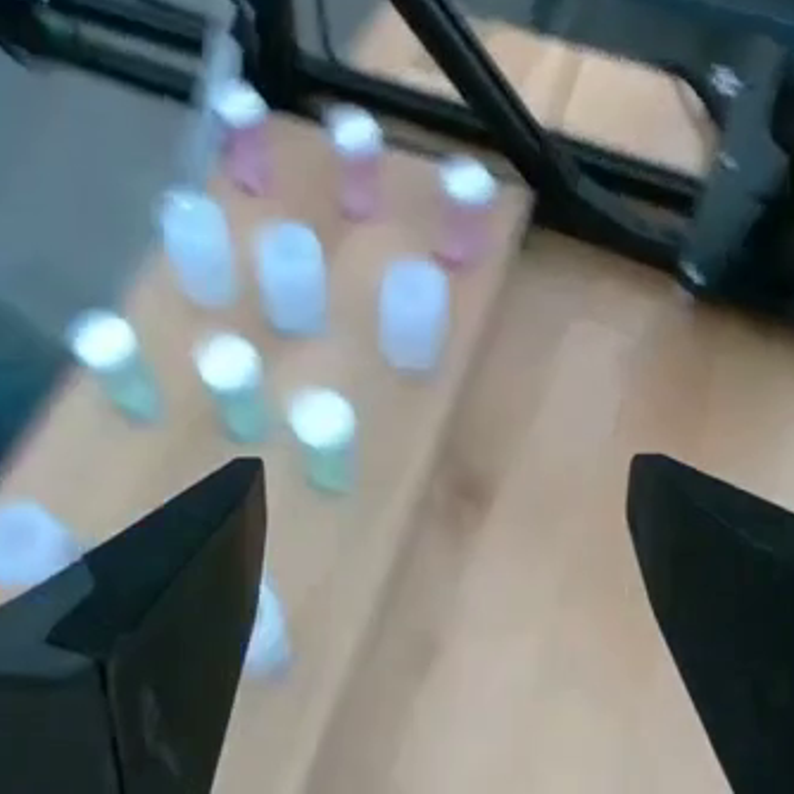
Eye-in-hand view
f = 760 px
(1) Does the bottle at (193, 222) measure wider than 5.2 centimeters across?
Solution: no
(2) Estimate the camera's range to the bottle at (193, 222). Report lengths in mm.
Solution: 397 millimeters
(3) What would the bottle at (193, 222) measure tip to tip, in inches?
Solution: 2.7 inches
